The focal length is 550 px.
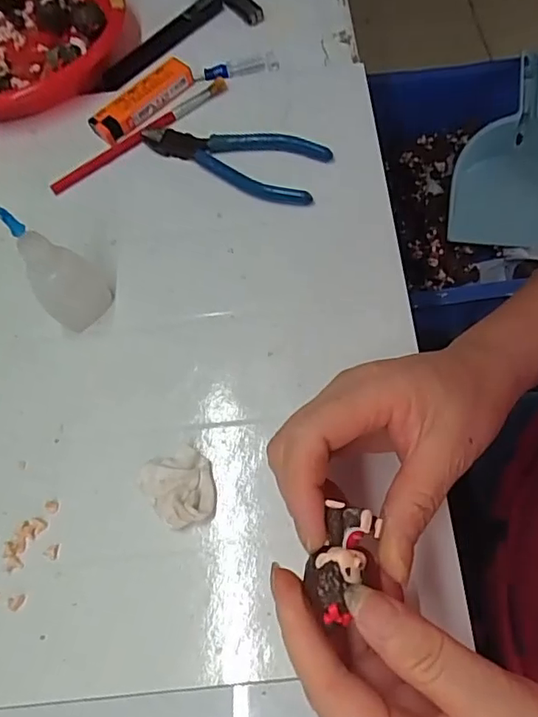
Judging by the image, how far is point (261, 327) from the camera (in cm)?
32.6

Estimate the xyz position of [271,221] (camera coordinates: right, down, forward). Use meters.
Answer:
(0.003, -0.086, 0.356)

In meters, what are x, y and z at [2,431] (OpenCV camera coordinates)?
(-0.149, 0.042, 0.318)

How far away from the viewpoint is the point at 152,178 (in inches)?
14.86

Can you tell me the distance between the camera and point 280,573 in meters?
0.203

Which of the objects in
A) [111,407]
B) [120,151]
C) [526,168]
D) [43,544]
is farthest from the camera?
[526,168]

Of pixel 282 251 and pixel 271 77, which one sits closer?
pixel 282 251

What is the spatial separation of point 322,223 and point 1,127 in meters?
0.239

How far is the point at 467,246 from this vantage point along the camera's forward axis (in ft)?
2.521

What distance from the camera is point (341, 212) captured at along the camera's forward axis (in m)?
0.354

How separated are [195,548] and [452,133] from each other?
790 mm

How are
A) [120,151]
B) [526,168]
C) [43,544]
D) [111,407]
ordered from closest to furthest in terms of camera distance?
[43,544] < [111,407] < [120,151] < [526,168]

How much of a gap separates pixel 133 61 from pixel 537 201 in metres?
0.613

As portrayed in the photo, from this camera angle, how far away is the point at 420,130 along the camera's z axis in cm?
86.1

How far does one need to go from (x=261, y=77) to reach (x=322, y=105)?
0.175 ft

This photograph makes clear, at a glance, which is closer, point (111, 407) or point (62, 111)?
point (111, 407)

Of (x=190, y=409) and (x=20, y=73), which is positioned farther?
(x=20, y=73)

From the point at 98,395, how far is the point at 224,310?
0.288 ft

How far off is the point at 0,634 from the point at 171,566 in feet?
0.287

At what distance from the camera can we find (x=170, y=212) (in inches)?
14.51

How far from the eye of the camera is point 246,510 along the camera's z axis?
28.1cm

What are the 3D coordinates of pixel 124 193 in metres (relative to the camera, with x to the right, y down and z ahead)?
(-0.093, -0.107, 0.374)

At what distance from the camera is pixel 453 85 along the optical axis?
2.537ft
